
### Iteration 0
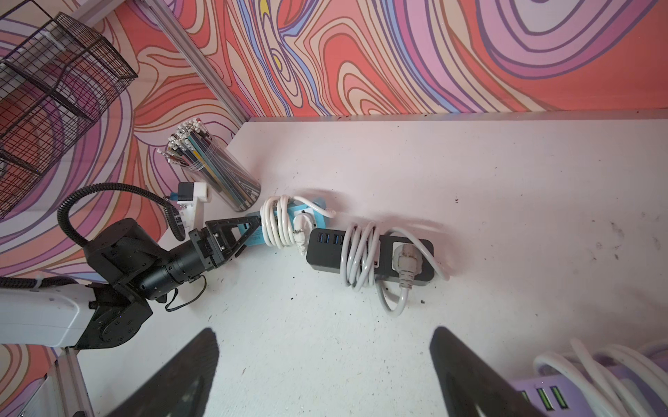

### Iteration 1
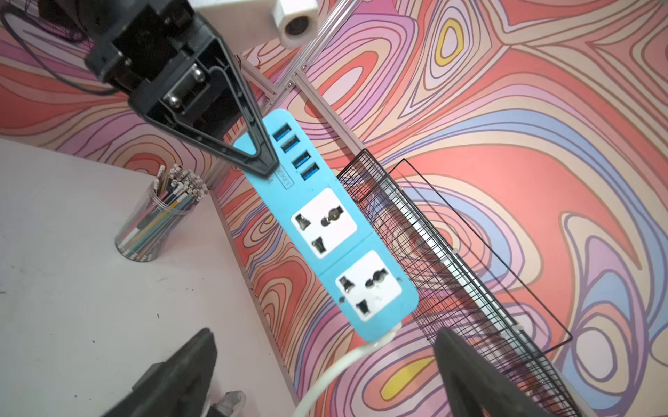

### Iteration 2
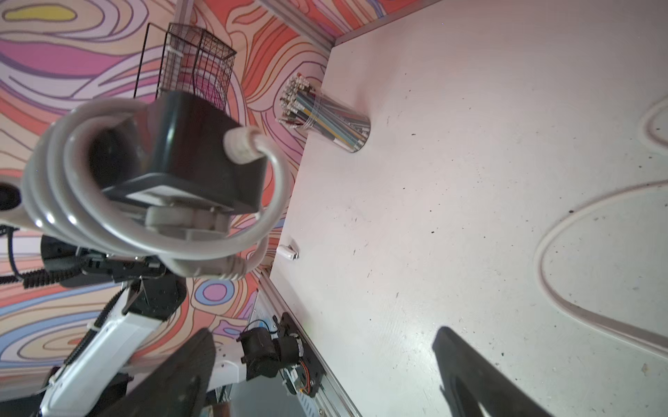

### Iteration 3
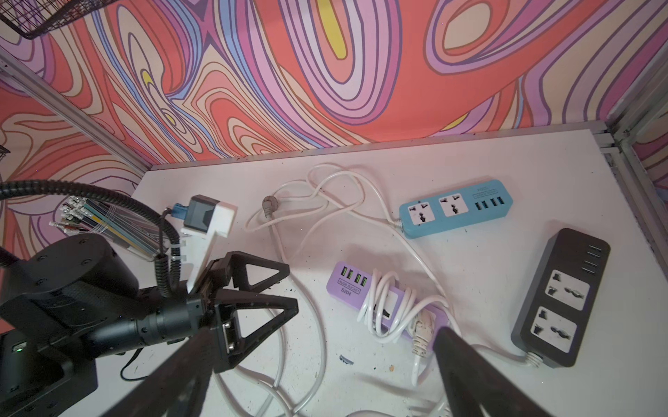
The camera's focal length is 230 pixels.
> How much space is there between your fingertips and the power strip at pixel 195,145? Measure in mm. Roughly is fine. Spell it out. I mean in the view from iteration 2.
eighty-nine millimetres
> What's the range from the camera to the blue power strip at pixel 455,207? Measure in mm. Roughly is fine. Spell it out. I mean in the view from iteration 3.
three hundred seventy-eight millimetres
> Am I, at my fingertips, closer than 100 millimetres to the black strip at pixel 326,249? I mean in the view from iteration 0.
no
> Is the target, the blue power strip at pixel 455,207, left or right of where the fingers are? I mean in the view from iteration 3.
right
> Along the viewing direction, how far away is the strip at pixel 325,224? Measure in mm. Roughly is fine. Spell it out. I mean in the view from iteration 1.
one hundred sixty-four millimetres
